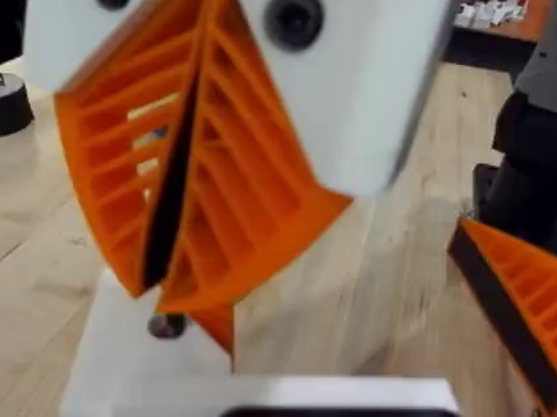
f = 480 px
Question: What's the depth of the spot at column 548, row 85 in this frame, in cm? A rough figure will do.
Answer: 40 centimetres

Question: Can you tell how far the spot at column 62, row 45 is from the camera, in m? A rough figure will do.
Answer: 0.12 metres

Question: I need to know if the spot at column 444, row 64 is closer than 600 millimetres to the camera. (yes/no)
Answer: no

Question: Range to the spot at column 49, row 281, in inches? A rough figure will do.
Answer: 15 inches

